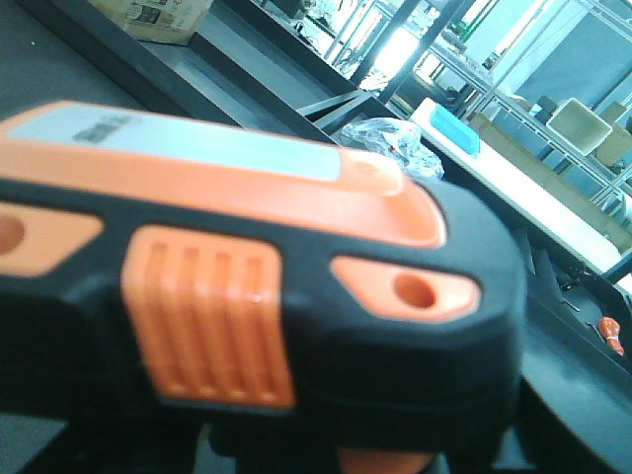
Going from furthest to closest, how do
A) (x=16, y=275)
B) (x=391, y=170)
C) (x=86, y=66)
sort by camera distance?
(x=86, y=66), (x=391, y=170), (x=16, y=275)

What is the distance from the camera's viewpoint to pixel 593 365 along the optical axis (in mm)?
947

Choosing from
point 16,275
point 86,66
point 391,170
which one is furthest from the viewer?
point 86,66

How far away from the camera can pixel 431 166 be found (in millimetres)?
1432

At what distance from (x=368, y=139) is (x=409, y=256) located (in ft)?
4.484

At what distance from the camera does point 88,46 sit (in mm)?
743

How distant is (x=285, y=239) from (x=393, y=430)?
2.8 centimetres

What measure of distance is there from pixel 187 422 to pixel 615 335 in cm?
161.0

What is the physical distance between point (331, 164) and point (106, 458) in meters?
0.060

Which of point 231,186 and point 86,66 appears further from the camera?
point 86,66

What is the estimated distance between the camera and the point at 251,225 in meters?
0.063

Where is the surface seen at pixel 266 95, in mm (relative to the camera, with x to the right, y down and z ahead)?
(-93, -251, 976)

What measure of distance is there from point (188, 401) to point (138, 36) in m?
0.889

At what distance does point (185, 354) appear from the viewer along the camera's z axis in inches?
2.35

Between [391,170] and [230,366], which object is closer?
[230,366]

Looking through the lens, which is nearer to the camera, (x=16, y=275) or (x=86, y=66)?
(x=16, y=275)

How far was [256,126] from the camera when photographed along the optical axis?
890mm

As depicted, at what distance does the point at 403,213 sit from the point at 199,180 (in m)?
0.029

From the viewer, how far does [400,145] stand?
1.417 metres

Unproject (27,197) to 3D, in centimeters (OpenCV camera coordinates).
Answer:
(-3.6, -0.3, 6.3)

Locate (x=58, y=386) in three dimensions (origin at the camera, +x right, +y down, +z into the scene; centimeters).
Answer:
(-3.2, 2.1, 6.3)

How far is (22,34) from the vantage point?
0.707m

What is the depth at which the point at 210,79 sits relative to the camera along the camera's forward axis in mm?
938
